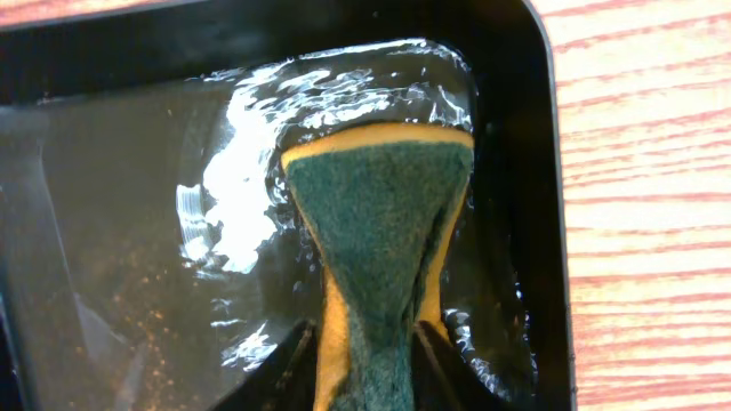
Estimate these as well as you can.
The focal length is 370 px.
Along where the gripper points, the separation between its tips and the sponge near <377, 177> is 0.7 in.
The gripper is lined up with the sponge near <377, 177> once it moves 0.2 in right and 1.5 in up.
